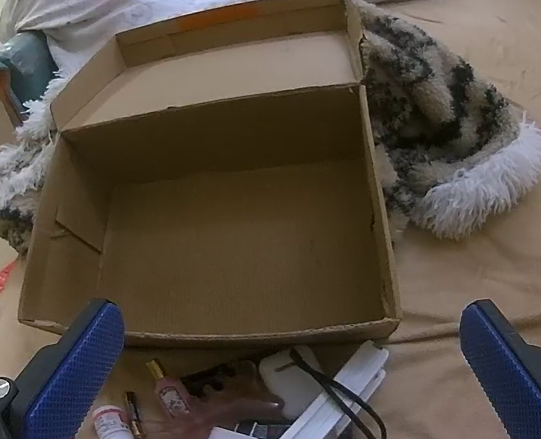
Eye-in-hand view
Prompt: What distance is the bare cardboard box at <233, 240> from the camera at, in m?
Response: 0.375 m.

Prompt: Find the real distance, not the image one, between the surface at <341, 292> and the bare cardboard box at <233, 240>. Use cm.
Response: 11.2 cm.

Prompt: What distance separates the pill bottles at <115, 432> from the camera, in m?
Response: 0.261 m.

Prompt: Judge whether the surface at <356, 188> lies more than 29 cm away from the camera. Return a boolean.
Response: True

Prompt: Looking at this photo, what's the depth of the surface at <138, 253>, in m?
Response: 0.392 m.

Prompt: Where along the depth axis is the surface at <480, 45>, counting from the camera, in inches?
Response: 27.0 in.

